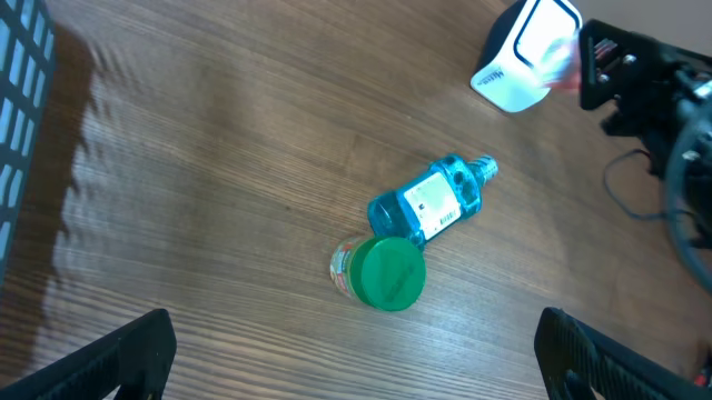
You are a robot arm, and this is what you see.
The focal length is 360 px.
Judging by depth only, is pixel (338, 351) nearer to the viewer than pixel (140, 189)?
A: No
B: Yes
Answer: A
What is the distance between the camera and pixel (270, 153)?
A: 0.368 m
B: 0.723 m
Answer: A
Work out how far pixel (259, 46) is from the camera's viewpoint.
A: 0.373 m
B: 0.214 m
C: 0.122 m
Answer: A
Compute the depth of pixel (260, 269) in camera coordinates.
A: 0.354 m
B: 0.175 m
C: 0.249 m
Answer: A
